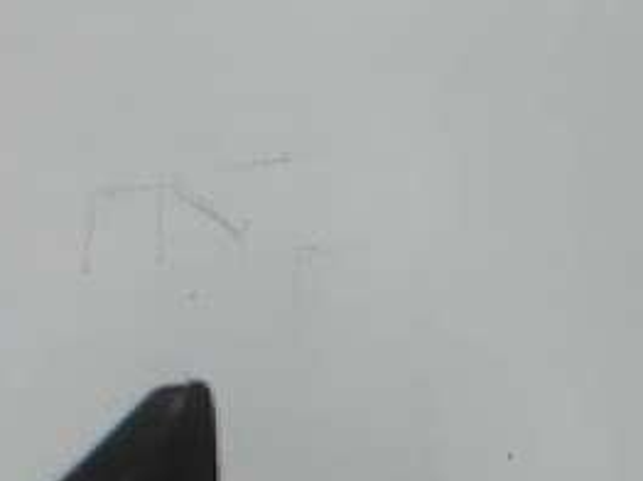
Let me check the distance from the surface at <138, 312> to the surface at <283, 106>. Report lengths in mm. Just the number.
91
What depth would a depth sensor at the camera report for the surface at <234, 236>? Report lengths in mm. Just the number.
373
Okay, the surface at <455, 84> versus the surface at <126, 371>: which one's closer to the camera?
surface at <126, 371>
Estimate the real-world distance between the surface at <455, 84> and the surface at <472, 236>. Report lengths in mm. Just the number.
67
